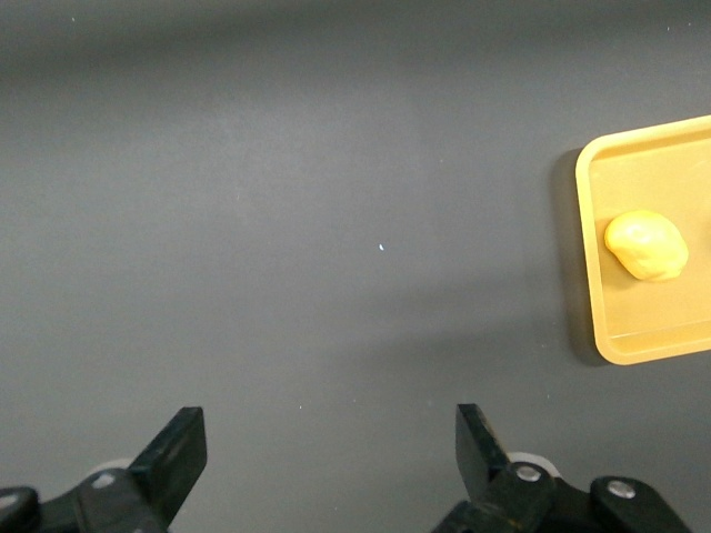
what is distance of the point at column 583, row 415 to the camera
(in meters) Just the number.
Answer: 0.536
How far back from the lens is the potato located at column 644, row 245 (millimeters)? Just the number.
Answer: 460
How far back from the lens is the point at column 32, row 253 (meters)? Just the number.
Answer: 0.499
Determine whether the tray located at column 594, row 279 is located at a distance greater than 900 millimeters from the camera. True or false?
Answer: False.
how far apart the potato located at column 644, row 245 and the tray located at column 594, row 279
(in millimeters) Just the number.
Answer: 60
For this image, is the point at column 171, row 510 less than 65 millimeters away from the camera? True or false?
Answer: False.
